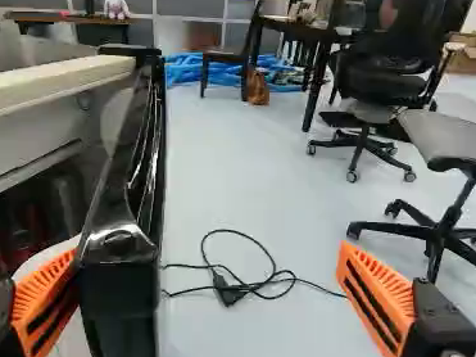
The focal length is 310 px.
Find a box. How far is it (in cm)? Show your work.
Location: (468, 62)
Edges: (472, 32), (472, 73)
Size in the image = 73 − 32 = 41 px
Real size ≈ 64.0 cm
Distance from the camera = focal length × real size / size in the image = 310 × 64.0 / 41 = 483.9 cm
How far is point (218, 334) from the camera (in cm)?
94.3
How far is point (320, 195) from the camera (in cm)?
172.4
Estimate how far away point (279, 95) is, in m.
3.408
